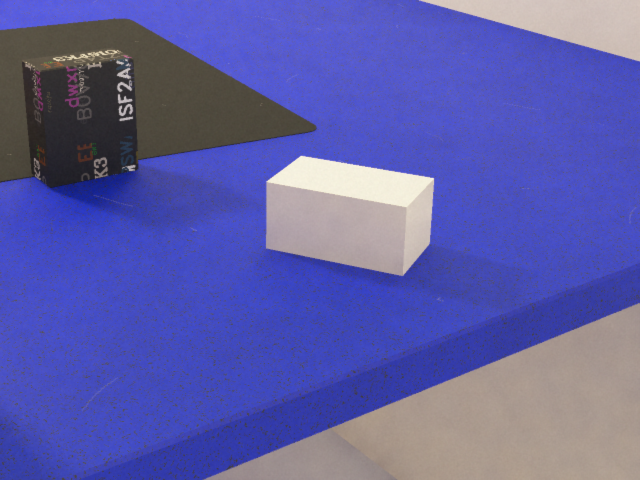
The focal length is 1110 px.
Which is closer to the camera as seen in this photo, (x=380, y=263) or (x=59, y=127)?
(x=380, y=263)

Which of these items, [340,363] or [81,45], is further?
[81,45]

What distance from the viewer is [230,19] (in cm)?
123.2

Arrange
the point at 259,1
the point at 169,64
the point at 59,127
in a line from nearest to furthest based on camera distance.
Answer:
1. the point at 59,127
2. the point at 169,64
3. the point at 259,1

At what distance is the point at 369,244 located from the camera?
2.129ft

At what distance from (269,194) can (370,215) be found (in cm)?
6.5

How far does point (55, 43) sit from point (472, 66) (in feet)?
1.363

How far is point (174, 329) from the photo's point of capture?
583 millimetres

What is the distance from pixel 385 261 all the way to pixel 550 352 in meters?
0.705

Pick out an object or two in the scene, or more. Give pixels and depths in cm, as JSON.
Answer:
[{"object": "block", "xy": [349, 214], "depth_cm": 64.7}]

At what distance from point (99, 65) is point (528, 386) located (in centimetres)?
78.0

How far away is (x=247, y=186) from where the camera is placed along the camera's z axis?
772 mm

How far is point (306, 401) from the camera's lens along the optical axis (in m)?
0.534

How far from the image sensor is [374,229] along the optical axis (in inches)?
25.35

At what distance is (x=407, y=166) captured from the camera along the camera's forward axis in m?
0.816

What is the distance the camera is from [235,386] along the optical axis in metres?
0.533

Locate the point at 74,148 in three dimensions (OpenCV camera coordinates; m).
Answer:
(-0.167, -0.062, 0.758)

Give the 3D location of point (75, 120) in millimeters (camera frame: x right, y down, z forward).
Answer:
(-165, -81, 751)
